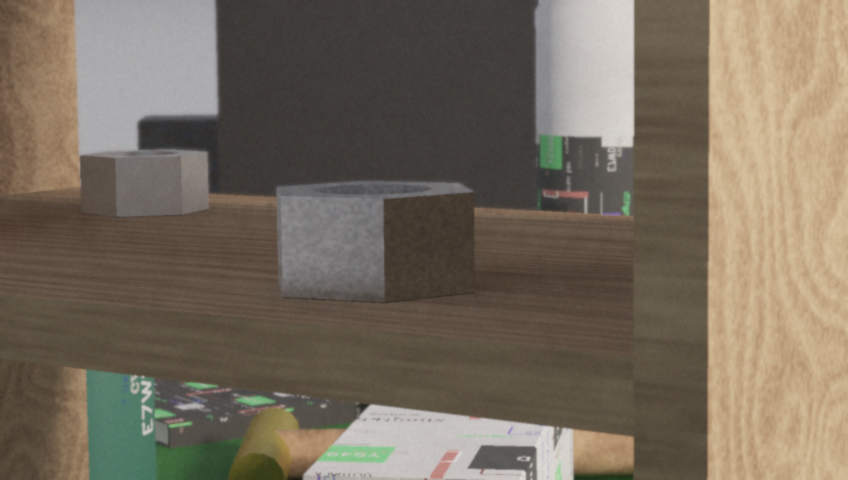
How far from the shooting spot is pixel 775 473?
336 mm

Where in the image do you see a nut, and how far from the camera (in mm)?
(144, 183), 560 mm

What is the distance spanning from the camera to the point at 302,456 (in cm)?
96.8

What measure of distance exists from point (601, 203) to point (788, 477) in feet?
2.880

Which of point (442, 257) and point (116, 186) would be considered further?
point (116, 186)

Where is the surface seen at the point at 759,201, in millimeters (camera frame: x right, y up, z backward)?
(55, 6, -325)

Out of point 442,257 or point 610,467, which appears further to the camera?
point 610,467

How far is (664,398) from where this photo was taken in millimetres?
317

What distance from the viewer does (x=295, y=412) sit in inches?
43.38

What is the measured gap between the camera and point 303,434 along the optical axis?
97.4 centimetres

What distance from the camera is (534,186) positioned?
11.086 feet

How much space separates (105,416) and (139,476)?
0.035 meters

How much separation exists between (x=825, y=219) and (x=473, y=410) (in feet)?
0.233

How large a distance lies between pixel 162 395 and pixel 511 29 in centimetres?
227.3

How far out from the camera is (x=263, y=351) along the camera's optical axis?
0.364 meters

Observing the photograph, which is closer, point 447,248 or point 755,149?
point 755,149

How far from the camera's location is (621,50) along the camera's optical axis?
1204mm

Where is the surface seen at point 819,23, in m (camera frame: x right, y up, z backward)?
(0.068, 0.037, -0.341)
